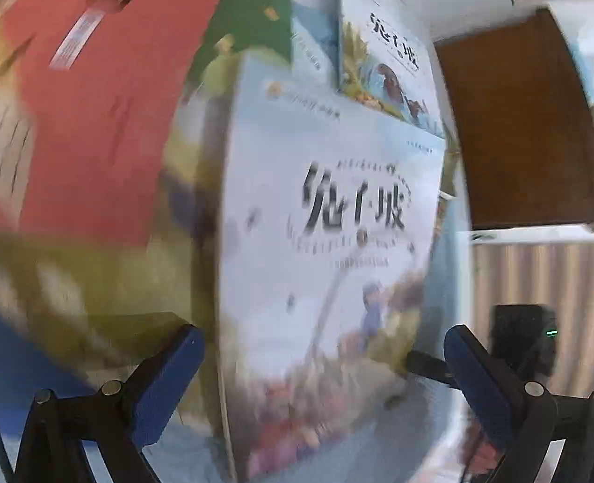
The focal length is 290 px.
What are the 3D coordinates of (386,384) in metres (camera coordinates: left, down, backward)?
(-0.070, 0.116, -0.203)

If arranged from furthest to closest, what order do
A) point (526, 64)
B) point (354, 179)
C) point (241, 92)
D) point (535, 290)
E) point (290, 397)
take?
point (535, 290) → point (526, 64) → point (354, 179) → point (290, 397) → point (241, 92)

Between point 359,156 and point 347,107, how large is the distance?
0.03 meters

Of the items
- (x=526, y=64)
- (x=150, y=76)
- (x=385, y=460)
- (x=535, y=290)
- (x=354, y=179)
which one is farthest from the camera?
(x=535, y=290)

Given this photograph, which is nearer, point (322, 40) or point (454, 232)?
point (322, 40)

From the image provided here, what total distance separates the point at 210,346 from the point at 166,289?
3.2cm

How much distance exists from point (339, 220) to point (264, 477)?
16.2cm

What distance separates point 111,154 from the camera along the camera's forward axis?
0.277 ft

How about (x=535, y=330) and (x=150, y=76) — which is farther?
(x=535, y=330)

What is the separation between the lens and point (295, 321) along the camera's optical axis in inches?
5.67

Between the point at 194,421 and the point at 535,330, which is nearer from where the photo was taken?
the point at 194,421

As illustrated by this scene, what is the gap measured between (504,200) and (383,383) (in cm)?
35.1

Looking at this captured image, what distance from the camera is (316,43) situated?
16.1 cm

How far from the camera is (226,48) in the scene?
11.9cm

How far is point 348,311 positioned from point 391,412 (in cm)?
12.6

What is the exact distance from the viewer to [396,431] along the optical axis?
22.0 cm

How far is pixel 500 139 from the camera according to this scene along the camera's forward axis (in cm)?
34.9

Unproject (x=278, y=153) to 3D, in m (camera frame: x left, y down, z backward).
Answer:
(0.009, -0.042, -0.134)

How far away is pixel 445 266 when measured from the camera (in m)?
0.28

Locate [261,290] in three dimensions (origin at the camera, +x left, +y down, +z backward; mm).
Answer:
(16, 23, -131)

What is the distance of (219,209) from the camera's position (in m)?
0.12

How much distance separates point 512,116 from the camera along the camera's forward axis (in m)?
0.33

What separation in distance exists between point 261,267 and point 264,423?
84 mm
